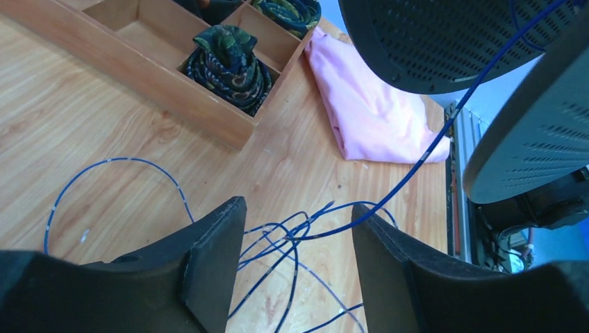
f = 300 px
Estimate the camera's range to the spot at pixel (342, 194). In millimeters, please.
352 millimeters.
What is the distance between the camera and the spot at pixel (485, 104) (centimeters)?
66.9 centimeters.
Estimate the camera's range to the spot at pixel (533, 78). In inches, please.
2.2 inches.
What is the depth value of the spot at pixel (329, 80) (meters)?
0.409 meters.
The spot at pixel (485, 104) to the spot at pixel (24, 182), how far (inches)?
30.8 inches.
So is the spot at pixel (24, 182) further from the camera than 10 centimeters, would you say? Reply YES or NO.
YES.
